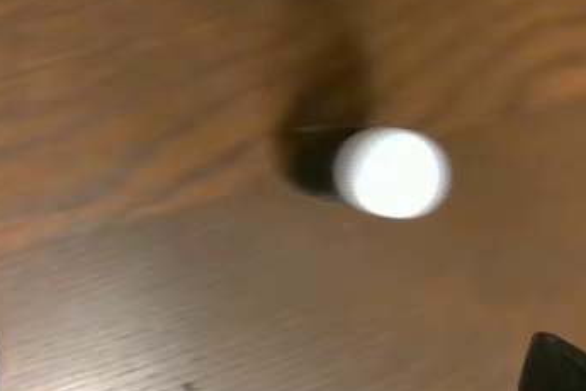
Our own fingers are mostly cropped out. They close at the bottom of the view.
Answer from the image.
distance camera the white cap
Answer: Approx. 18.1 cm.
